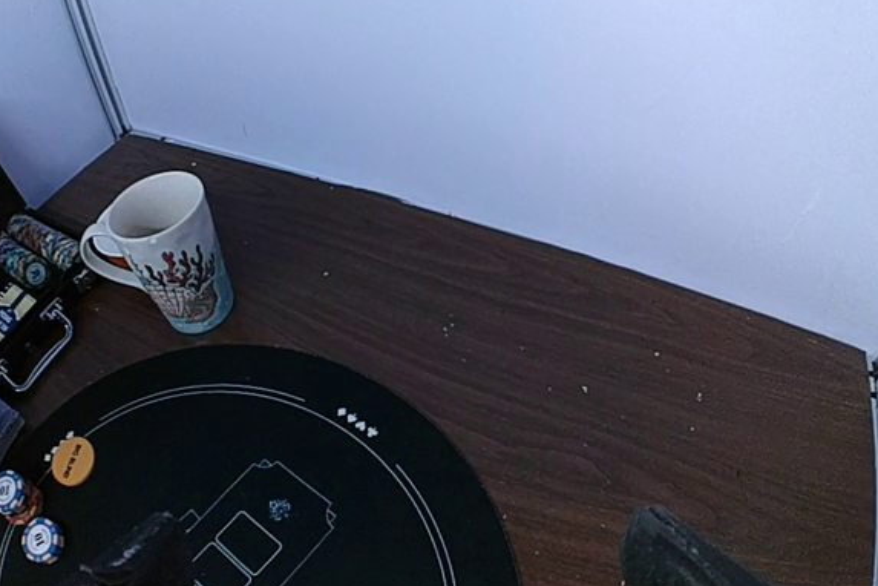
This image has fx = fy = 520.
claw tip to the mug @ (155, 243) distance	36.5 centimetres
